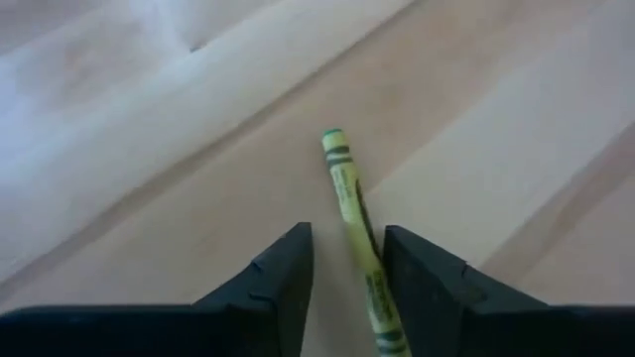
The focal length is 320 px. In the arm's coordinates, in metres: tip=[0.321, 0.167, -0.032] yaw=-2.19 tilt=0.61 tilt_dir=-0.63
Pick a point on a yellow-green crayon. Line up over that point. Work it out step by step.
Yellow-green crayon: at (349, 209)
Going straight down, the gripper lands at: (350, 237)
Error right in the picture ≈ -0.003 m
Error up in the picture ≈ 0.004 m
Picture right, in the arm's axes = (cos(yaw), sin(yaw)) = (cos(-2.19), sin(-2.19)) = (-0.580, -0.814)
Picture up, in the arm's axes = (-sin(yaw), cos(yaw)) = (0.814, -0.580)
Move = error right · picture right + error up · picture up = -0.003 · (-0.580, -0.814) + 0.004 · (0.814, -0.580) = (0.005, 0.000) m
Target = tip + move = (0.321, 0.167) + (0.005, 0.000) = (0.326, 0.167) m
Distance to move = √(0.005² + 0.000²) = 0.005 m
Lined up before the move (within 0.02 m)? 0.005 < 0.02, so yes
